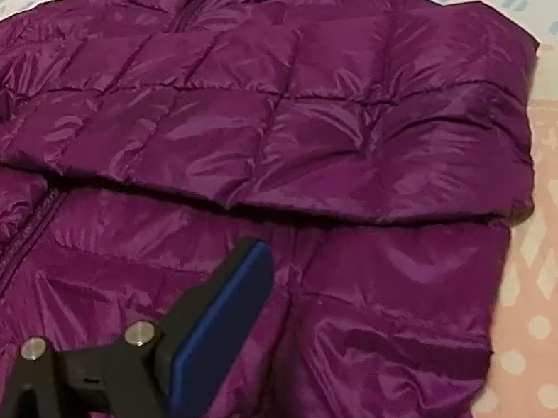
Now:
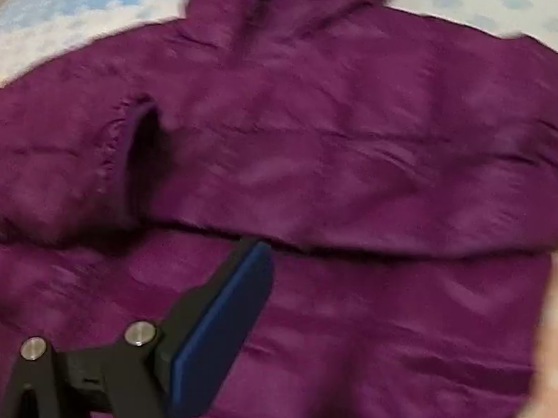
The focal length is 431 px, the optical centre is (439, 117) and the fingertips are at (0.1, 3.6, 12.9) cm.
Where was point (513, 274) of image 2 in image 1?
[462, 242]
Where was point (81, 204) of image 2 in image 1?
[9, 162]
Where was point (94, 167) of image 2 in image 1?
[26, 125]
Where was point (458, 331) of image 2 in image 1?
[400, 304]
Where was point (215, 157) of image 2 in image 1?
[150, 115]
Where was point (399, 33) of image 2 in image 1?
[350, 1]
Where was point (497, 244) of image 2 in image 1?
[444, 210]
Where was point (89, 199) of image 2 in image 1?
[17, 156]
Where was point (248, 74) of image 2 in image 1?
[192, 37]
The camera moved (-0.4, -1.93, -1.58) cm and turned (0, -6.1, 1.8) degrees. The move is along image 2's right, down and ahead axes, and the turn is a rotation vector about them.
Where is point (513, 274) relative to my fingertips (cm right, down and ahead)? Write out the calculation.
Same point in image 1: (462, 242)
Lens distortion: too large to triangulate
Depth ≈ 17.1 cm
Right of the camera ≈ 3.1 cm
Down from the camera ≈ 6.6 cm
Offset = (right, down, depth) - fingertips = (3.1, 6.6, 17.1) - (0.1, 3.6, 12.9) = (3.0, 3.0, 4.2) cm
Would closing now pinch that exact spot? no
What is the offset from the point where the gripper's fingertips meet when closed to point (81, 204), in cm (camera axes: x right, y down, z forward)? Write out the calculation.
Same point in image 1: (9, 162)
Lens distortion: too large to triangulate
Depth ≈ 16.5 cm
Right of the camera ≈ -18.9 cm
Down from the camera ≈ 4.6 cm
Offset = (right, down, depth) - fingertips = (-18.9, 4.6, 16.5) - (0.1, 3.6, 12.9) = (-19.0, 1.0, 3.6) cm
Would closing now pinch that exact spot? no
